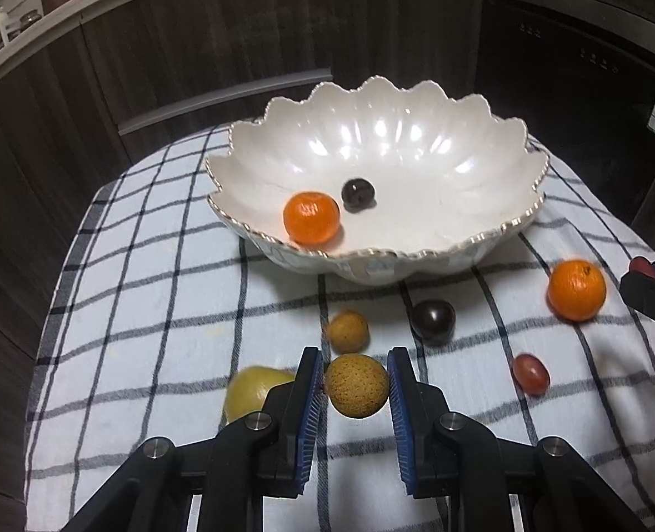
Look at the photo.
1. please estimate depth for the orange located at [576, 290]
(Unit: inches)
about 7 inches
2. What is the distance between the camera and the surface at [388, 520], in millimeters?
about 139 millimeters
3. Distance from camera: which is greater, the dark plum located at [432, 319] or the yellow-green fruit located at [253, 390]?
the dark plum
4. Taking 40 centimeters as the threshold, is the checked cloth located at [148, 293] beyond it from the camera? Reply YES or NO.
NO
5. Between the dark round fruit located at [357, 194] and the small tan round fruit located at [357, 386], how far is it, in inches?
about 8 inches
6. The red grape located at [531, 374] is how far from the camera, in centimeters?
about 17 centimeters
